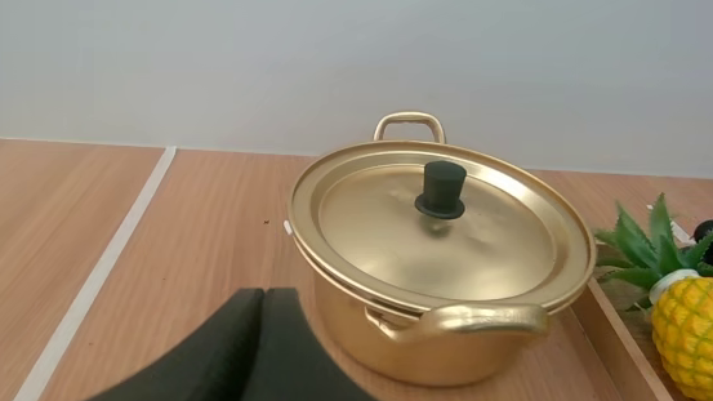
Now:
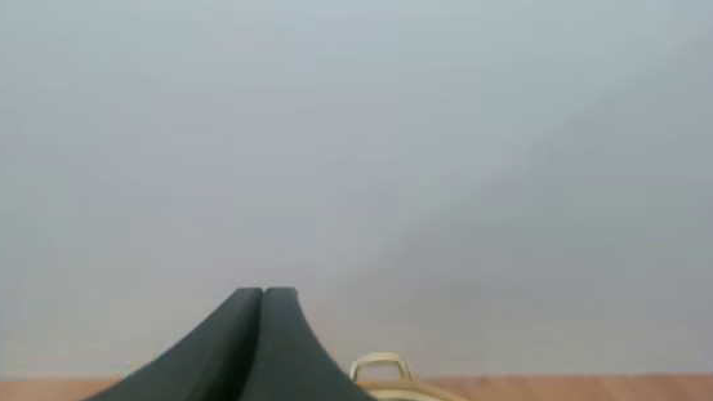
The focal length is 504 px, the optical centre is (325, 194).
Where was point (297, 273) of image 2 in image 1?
[317, 27]
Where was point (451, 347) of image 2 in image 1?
[487, 131]
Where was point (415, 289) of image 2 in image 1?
[456, 56]
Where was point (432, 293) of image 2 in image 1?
[475, 63]
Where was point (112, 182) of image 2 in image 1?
out of view
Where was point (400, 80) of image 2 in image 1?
out of view
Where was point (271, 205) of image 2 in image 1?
out of view
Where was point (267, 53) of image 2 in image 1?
out of view
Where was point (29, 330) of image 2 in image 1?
[6, 82]
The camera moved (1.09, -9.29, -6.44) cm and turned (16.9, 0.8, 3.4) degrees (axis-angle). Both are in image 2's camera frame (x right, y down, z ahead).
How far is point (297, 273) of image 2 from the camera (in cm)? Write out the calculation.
Match in image 1: (317, 27)
Lens distortion: small
Corrected for the turn = (317, 27) rotated by (-16.9, -0.8, -3.4) degrees = (305, 182)
Disparity in y = 182 - 273 = -91 px
Pixels from centre = 182 - 194 = -12 px
Depth = (focal length * move down - pixels from centre * move ahead) / disparity = (504 * (-9.29) - (-12) * (-6.44)) / (-91) = (-4682.16 - 77.28) / (-91) = -4759.44 / (-91) = 52.3 cm
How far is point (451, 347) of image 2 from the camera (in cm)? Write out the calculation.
Match in image 1: (487, 131)
Lens distortion: small
Corrected for the turn = (487, 131) rotated by (-16.9, -0.8, -3.4) degrees = (480, 271)
Disparity in y = 271 - 347 = -76 px
Pixels from centre = 271 - 194 = 77 px
Depth = (focal length * move down - pixels from centre * move ahead) / disparity = (504 * (-9.29) - 77 * (-6.44)) / (-76) = (-4682.16 - (-495.88)) / (-76) = -4186.28 / (-76) = 55.1 cm
